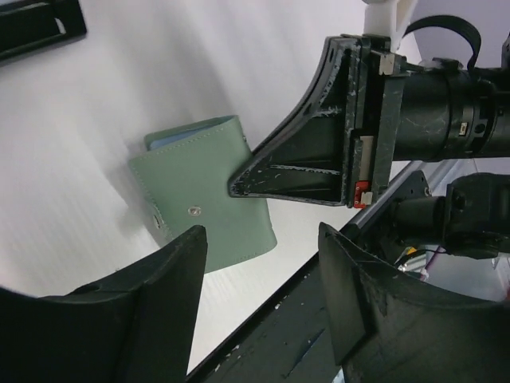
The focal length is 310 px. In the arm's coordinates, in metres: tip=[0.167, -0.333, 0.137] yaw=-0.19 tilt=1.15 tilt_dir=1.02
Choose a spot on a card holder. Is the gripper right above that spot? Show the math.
Card holder: at (188, 163)
Where the gripper would land: (168, 235)
Offset right in the picture ≈ -0.006 m (measured parallel to the ground, though from here the point appears right of the landing spot)
Offset up in the picture ≈ 0.048 m
Picture right, in the arm's axes = (cos(yaw), sin(yaw)) = (cos(-0.19), sin(-0.19)) = (0.982, -0.189)
Picture up, in the arm's axes = (-sin(yaw), cos(yaw)) = (0.189, 0.982)
Move = offset right * picture right + offset up * picture up = -0.006 * (0.982, -0.189) + 0.048 * (0.189, 0.982) = (0.003, 0.048) m
New position = tip + move = (0.167, -0.333) + (0.003, 0.048) = (0.170, -0.285) m
Distance to move = sqrt(0.003^2 + 0.048^2) = 0.048 m
Lined up (within 0.02 m)? 0.048 >= 0.02, so no
